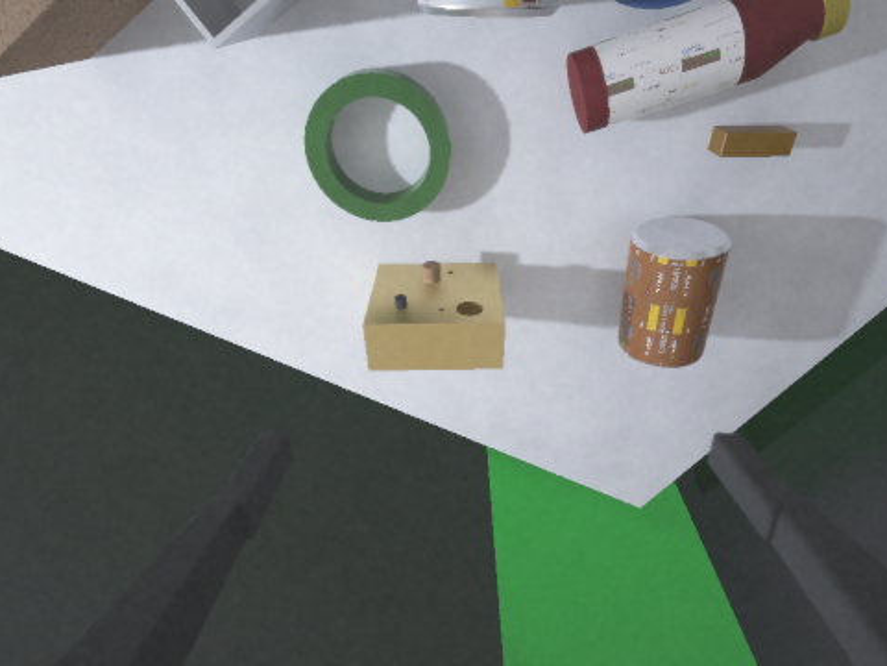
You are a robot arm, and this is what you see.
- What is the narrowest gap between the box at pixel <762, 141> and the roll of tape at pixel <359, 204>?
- 20.2 centimeters
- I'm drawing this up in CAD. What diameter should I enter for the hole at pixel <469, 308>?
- 2.1 centimeters
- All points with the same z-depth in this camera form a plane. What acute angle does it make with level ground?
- 34°
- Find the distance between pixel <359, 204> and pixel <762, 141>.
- 30.6 centimeters
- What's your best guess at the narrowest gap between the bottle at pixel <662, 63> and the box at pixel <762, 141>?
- 3.3 centimeters
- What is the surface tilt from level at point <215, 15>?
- 90°
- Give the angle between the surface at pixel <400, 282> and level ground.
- 90°
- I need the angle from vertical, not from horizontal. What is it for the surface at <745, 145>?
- 90°
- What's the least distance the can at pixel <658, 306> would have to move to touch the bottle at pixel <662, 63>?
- 8.8 centimeters
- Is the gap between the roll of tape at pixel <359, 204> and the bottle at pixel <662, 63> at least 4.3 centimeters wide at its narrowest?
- Yes
